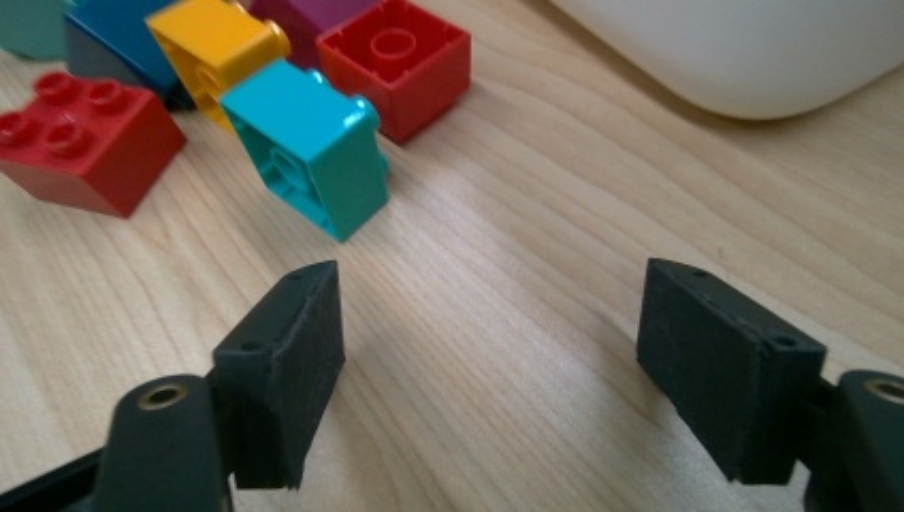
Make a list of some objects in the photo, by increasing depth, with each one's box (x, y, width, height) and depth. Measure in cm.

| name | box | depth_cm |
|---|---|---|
| blue toy block | [222, 60, 166, 181] | 9.7 |
| red toy block | [0, 73, 185, 145] | 11.4 |
| yellow toy block | [145, 0, 145, 130] | 11.6 |
| white plastic container | [552, 0, 352, 119] | 11.6 |
| red toy block | [318, 0, 153, 143] | 12.9 |
| blue toy block | [66, 0, 128, 109] | 13.1 |

